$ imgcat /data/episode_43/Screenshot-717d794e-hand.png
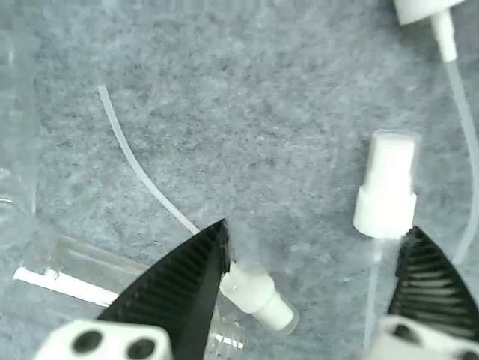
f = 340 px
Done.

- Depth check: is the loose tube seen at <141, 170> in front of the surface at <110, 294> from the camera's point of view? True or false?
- true
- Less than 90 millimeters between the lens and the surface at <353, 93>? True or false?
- false
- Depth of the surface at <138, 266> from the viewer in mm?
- 185 millimeters
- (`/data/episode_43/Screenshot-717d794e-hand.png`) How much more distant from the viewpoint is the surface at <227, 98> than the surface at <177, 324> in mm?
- 58 millimeters
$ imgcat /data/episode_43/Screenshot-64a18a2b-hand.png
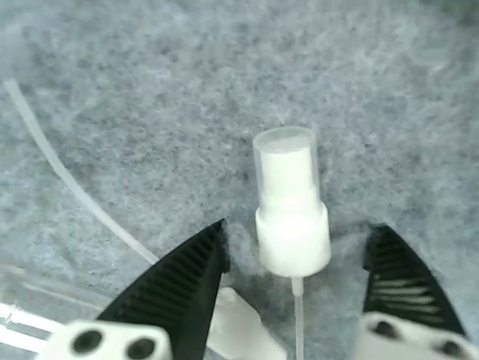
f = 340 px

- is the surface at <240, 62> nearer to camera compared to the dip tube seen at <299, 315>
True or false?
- true
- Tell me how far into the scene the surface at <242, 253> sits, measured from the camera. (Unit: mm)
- 133 millimeters
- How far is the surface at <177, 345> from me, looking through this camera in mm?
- 79 millimeters
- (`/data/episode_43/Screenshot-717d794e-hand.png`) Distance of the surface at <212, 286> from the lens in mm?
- 112 millimeters
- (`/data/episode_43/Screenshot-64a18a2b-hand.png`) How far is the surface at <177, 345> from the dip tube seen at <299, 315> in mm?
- 82 millimeters
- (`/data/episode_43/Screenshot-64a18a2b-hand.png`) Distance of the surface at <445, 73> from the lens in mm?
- 93 millimeters
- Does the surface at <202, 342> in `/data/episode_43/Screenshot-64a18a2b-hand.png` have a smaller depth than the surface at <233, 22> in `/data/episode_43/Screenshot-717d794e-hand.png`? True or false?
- true
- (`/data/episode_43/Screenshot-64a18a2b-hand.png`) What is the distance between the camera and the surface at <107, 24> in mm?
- 97 millimeters
